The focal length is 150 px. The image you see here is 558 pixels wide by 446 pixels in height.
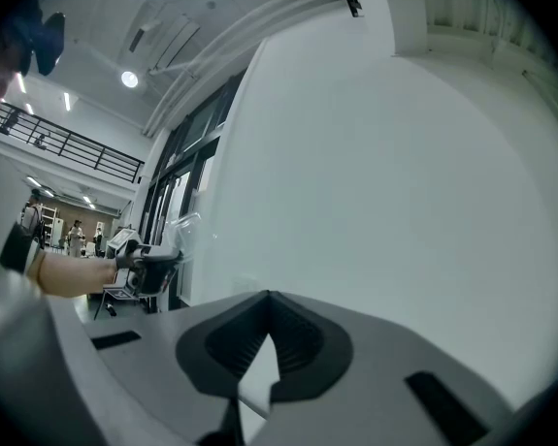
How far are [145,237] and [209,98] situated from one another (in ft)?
10.89

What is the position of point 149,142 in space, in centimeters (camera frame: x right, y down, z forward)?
(-455.8, -285.3, 368.5)

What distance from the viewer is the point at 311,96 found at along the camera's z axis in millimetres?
593

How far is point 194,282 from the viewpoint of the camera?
2.187 ft

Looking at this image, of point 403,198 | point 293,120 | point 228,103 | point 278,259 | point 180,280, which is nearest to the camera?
point 403,198

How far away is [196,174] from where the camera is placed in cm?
161.3

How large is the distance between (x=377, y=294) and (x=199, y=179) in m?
1.95

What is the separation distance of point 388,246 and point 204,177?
184.2 centimetres

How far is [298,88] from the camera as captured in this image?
64.8 cm

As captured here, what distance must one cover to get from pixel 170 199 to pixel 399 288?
2.64 metres

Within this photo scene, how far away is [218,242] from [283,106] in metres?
0.80

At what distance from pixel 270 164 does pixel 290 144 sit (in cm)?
12.3

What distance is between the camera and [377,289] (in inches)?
13.54

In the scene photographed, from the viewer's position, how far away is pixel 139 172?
11.383ft

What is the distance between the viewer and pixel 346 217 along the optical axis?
1.396 feet

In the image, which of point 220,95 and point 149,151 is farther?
point 149,151

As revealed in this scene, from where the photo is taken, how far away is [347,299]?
14.77 inches

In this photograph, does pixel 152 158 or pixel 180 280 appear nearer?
pixel 180 280

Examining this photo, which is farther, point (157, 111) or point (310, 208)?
point (157, 111)

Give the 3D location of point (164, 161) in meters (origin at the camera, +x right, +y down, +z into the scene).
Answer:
(-2.623, -1.404, 2.659)

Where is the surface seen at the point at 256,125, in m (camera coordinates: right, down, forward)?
(-0.123, -0.558, 0.736)

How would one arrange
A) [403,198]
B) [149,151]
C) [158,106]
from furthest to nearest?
[149,151] > [158,106] > [403,198]

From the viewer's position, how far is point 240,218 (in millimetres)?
637
